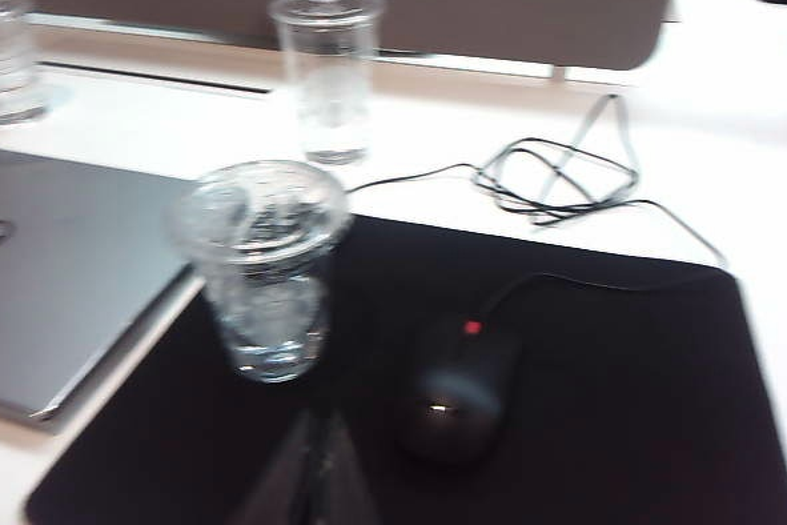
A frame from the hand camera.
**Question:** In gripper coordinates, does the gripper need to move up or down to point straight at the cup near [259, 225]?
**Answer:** Move down.

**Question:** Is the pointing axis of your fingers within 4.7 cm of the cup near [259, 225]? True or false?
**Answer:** false

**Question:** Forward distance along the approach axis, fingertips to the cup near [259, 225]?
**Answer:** 190 mm more.

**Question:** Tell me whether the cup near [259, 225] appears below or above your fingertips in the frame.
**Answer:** In the frame, the cup near [259, 225] is above the fingertips.

